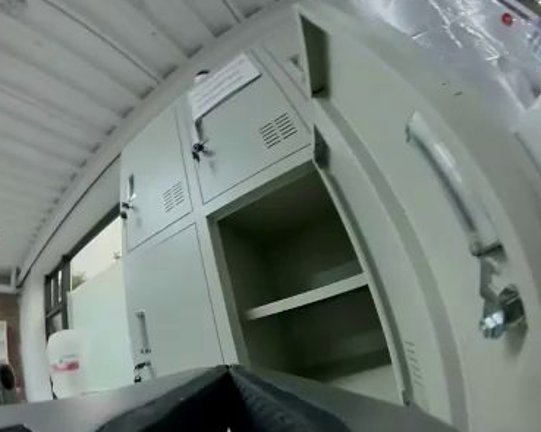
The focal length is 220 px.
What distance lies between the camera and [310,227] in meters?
0.731

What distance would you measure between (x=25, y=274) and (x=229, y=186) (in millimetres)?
4177

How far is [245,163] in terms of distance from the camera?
45.7cm

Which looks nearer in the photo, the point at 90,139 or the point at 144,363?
the point at 144,363

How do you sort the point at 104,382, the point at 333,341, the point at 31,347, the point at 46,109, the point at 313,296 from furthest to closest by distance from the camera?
the point at 31,347 > the point at 104,382 > the point at 46,109 > the point at 333,341 > the point at 313,296

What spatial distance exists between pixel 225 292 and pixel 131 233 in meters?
0.364

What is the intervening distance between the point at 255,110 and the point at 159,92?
4.560ft

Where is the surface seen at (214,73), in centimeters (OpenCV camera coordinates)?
(-15.1, -43.5, 62.0)

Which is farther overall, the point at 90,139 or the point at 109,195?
the point at 109,195

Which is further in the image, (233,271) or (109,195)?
(109,195)

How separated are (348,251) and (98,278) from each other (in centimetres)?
228.6

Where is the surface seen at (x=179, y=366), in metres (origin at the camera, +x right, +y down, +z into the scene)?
(-0.179, 0.305, 0.358)

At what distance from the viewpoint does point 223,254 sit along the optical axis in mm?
436

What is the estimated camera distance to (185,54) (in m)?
1.379

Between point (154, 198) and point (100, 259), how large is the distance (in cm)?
204.6

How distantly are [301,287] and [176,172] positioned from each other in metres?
0.518

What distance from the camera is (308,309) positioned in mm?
692

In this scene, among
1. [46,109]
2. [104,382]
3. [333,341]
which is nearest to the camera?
[333,341]

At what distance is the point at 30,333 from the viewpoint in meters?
1.747

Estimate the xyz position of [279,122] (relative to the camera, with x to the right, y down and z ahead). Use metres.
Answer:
(0.021, -0.194, 0.458)

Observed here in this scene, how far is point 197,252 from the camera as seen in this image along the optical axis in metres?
0.433

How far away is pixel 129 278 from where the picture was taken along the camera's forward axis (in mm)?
496

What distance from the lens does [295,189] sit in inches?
18.50
